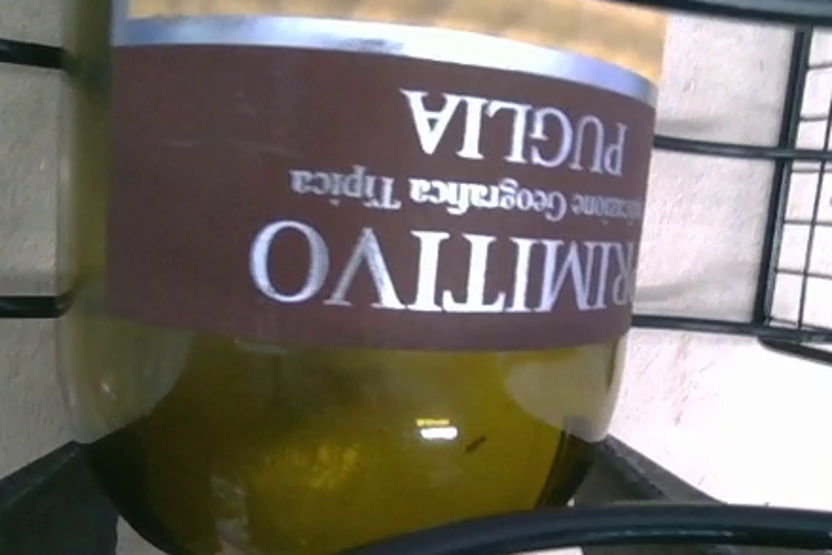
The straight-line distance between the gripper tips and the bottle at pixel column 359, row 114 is 3 in.
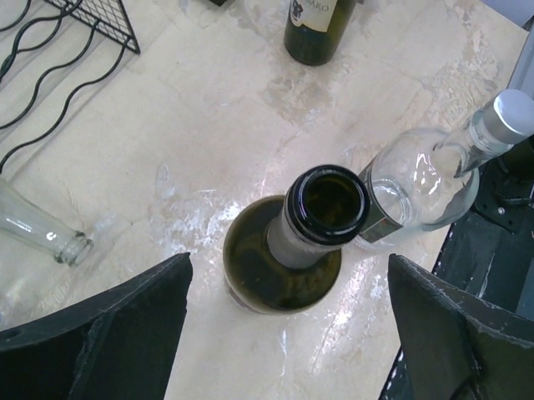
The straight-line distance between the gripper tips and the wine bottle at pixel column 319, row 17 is 14 in.
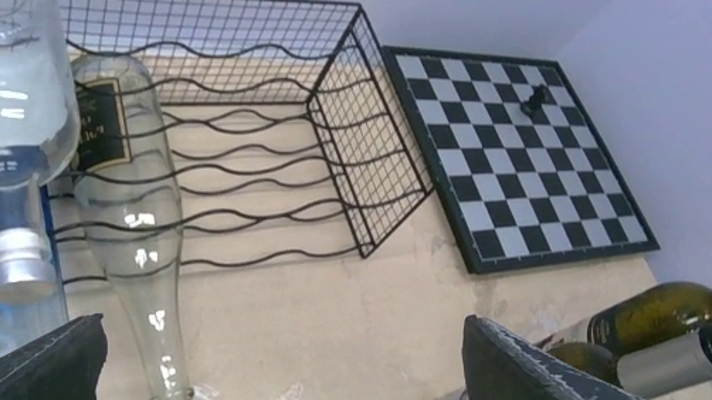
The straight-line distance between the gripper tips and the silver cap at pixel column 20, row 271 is 9 in.
